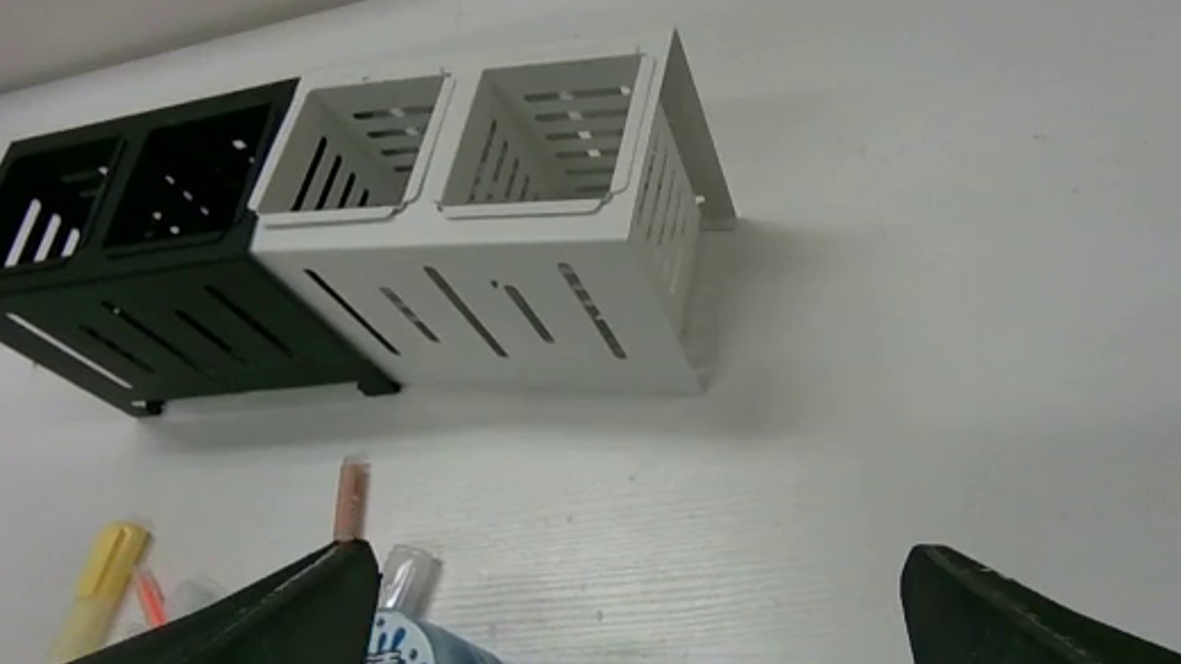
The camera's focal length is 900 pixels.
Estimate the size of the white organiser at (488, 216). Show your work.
True span ≈ 23.0 cm
Edges: (257, 211), (733, 211)
Apparent span = 733 - 257 = 476 px
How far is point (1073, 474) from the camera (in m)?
0.367
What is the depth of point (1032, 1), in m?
0.476
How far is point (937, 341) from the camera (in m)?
0.410
